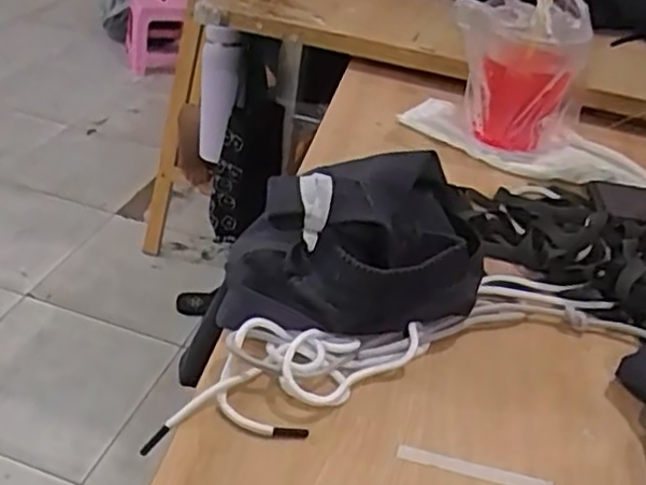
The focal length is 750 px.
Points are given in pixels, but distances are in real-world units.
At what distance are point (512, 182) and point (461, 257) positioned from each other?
11.11 inches

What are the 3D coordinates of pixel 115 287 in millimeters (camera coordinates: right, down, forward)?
(-509, 111, 1805)

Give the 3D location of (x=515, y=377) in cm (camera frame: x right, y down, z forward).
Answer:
(14.1, 9.9, 55.6)

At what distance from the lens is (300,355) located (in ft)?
1.781

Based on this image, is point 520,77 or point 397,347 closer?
point 397,347

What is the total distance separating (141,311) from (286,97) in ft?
2.183

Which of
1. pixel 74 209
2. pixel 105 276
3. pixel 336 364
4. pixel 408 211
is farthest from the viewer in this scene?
pixel 74 209

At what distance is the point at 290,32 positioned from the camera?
106.0cm

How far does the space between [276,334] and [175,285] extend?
1331 millimetres

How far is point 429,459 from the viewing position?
0.493 metres

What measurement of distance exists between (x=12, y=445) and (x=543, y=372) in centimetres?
113.6

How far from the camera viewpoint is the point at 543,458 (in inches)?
19.77

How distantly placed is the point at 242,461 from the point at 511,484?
0.173 metres

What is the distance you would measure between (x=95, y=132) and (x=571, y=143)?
191.1cm

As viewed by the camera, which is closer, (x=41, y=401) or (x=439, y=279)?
(x=439, y=279)

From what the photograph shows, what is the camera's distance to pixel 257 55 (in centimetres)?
140.7

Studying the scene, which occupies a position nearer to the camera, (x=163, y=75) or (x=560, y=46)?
(x=560, y=46)

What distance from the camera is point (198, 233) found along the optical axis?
2.047 m

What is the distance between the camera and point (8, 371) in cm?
161.5

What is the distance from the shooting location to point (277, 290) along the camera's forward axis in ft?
1.884

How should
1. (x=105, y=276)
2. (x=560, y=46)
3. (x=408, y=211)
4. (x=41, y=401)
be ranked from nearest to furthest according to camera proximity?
1. (x=408, y=211)
2. (x=560, y=46)
3. (x=41, y=401)
4. (x=105, y=276)

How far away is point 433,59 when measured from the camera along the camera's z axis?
100.6 cm

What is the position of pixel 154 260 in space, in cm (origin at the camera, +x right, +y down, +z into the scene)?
(-43.8, 4.7, 191.4)
